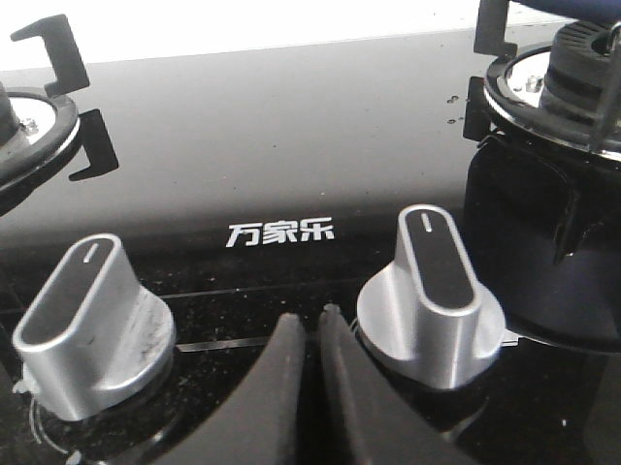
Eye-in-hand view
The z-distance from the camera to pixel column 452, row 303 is 5 inches.
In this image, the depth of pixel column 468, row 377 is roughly 5 inches.
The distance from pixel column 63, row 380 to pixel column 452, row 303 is 4 inches.
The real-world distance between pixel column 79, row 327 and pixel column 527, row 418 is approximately 5 inches.
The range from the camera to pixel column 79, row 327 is 5 inches.
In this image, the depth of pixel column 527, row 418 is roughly 5 inches.
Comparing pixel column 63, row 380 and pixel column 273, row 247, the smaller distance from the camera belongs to pixel column 63, row 380.
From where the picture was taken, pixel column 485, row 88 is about 12 inches away.
